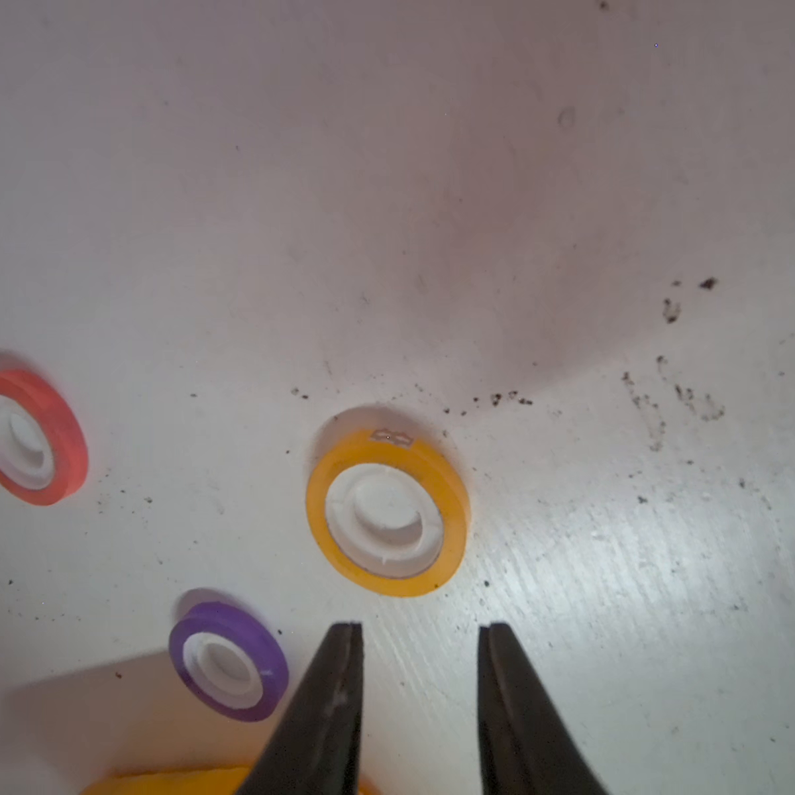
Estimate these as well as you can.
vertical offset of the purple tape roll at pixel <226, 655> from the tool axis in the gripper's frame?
9.7 cm down
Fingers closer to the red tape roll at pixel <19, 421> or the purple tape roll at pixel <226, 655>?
purple tape roll
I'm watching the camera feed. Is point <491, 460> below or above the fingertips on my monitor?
above
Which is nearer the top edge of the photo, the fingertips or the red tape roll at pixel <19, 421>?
the red tape roll at pixel <19, 421>
